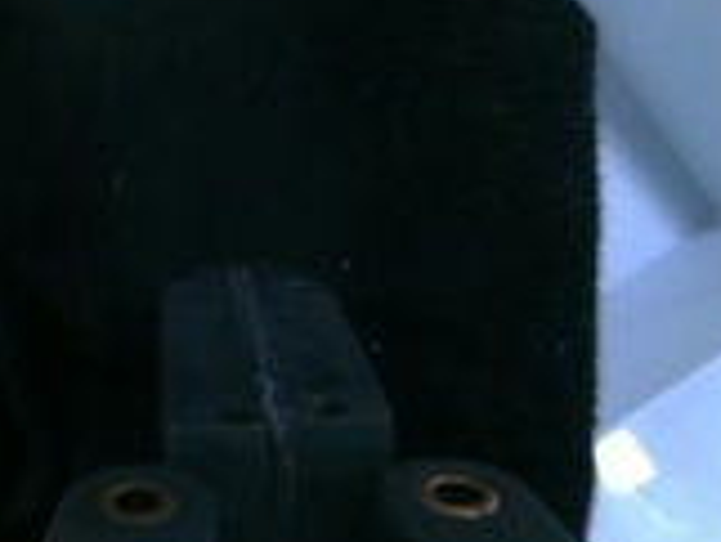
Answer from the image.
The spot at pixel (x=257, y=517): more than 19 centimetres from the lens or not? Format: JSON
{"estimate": false}
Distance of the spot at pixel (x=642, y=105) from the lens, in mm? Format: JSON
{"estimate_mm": 179}
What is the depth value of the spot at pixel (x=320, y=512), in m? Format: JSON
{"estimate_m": 0.079}
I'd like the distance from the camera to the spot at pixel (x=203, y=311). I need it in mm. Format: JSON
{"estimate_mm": 95}
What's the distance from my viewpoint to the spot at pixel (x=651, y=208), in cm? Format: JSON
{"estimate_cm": 18.1}
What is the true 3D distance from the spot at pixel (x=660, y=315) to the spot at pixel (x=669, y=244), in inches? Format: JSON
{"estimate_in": 1.3}
